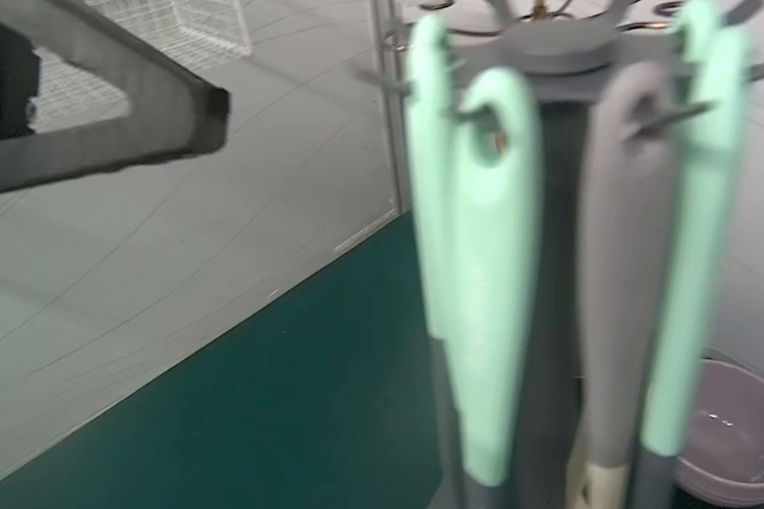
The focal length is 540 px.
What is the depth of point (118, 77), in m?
0.121
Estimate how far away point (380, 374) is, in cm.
60.2
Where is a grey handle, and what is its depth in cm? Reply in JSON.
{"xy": [627, 161], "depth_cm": 10.1}
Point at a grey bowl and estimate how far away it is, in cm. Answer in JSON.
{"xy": [745, 449], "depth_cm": 47.0}
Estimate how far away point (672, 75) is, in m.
0.107
